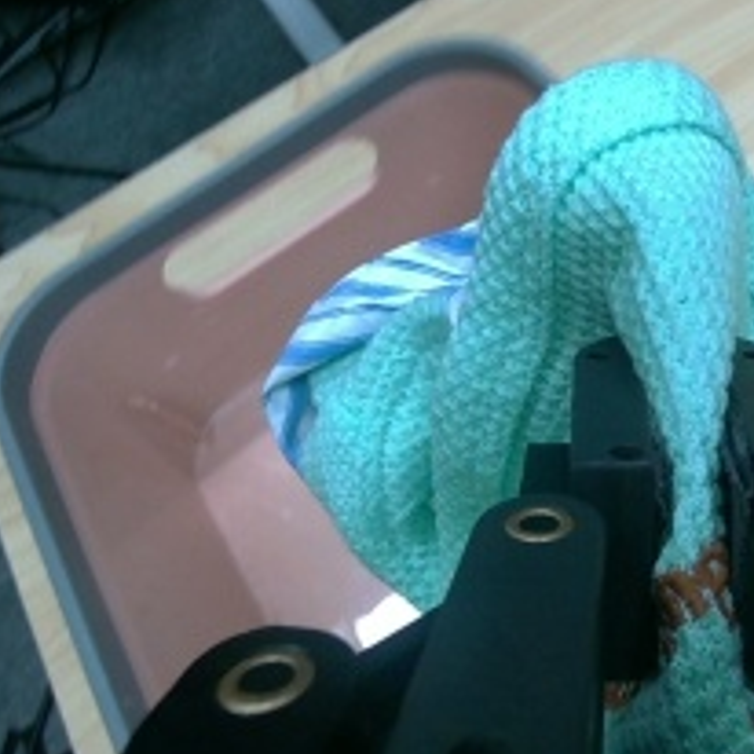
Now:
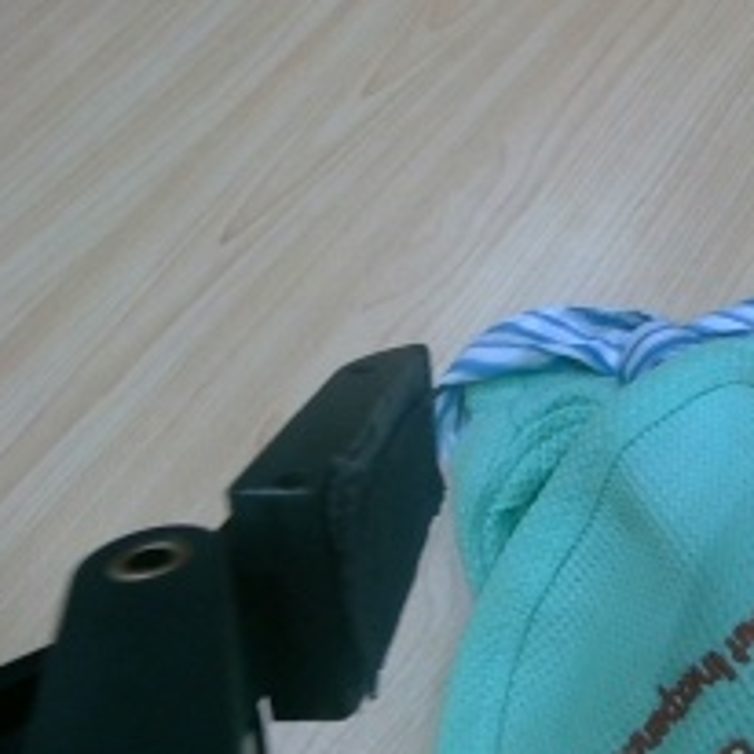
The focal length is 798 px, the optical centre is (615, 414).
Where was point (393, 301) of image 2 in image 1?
out of view
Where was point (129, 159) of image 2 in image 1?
out of view
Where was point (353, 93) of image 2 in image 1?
out of view
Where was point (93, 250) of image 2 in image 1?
out of view
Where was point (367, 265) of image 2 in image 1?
out of view
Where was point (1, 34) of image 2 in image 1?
out of view
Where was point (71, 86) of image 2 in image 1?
out of view
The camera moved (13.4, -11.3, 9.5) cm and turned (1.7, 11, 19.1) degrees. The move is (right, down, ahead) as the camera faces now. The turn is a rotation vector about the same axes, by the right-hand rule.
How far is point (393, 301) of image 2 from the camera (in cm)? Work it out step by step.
Same point in image 1: out of view, so can't triangulate
Estimated depth ≈ 25.8 cm
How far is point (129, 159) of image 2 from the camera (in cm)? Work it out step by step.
Same point in image 1: out of view, so can't triangulate
Estimated depth ≈ 29.2 cm
